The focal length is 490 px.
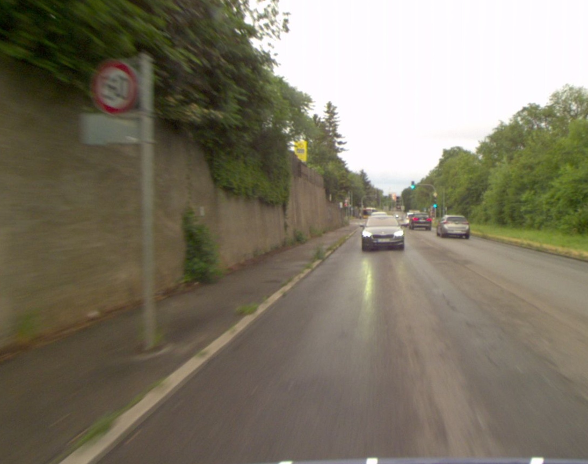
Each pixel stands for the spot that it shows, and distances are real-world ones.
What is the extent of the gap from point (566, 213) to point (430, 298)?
71.3ft

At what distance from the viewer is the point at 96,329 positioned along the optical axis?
723 cm

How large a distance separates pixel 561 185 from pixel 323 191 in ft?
57.9

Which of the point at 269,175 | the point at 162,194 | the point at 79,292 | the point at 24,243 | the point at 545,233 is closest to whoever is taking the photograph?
the point at 24,243

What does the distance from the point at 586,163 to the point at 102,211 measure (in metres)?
25.6

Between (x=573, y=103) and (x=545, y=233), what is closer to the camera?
(x=545, y=233)

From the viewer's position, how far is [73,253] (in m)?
7.15

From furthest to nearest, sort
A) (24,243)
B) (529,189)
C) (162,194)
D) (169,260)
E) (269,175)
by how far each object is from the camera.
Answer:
(529,189) > (269,175) > (162,194) > (169,260) > (24,243)

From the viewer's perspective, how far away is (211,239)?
494 inches

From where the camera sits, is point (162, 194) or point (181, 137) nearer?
point (162, 194)

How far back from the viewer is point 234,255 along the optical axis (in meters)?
14.3

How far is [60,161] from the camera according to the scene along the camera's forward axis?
7.02m

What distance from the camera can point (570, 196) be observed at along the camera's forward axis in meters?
24.3

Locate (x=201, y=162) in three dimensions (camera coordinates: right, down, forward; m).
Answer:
(-2.07, -1.70, 12.23)

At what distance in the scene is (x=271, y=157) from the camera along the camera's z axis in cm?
1686

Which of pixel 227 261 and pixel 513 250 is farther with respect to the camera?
pixel 513 250

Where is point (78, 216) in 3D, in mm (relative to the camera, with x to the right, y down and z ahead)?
(-2864, -222, 7338)

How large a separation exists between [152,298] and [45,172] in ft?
10.4

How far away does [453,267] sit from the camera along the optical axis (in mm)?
12983

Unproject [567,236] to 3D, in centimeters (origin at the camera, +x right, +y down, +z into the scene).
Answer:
(1394, 23, 2280)

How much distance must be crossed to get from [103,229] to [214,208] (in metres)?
5.11

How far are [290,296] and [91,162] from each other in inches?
173

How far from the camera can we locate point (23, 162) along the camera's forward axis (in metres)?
6.34
